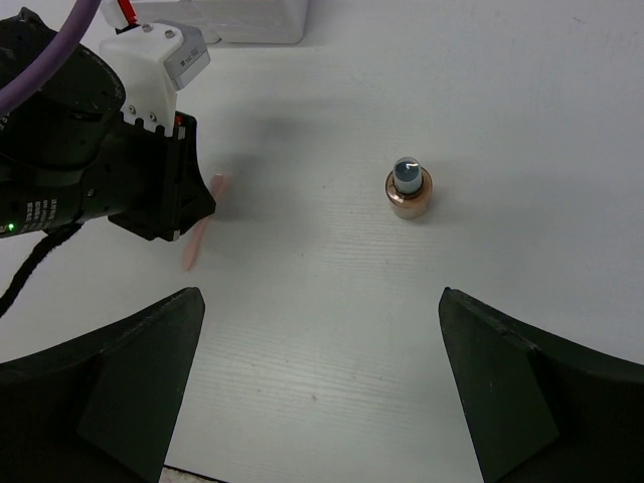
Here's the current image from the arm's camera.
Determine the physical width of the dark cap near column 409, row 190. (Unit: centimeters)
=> 2.0 centimeters.
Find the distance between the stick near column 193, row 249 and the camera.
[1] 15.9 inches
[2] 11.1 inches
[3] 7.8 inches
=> 1
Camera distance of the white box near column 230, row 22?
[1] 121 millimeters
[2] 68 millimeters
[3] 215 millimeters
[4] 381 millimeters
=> 4
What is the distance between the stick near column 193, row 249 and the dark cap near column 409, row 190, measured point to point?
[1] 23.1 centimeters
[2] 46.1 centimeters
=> 1
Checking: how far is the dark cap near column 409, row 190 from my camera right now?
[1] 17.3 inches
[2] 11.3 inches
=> 2
